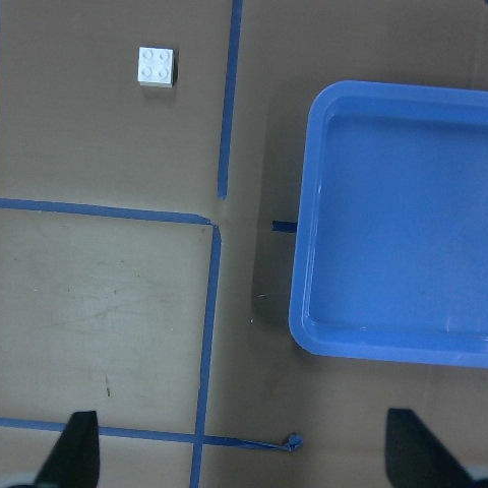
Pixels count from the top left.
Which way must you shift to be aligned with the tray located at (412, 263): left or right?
Right.
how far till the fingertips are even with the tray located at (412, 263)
About 0.327 m.
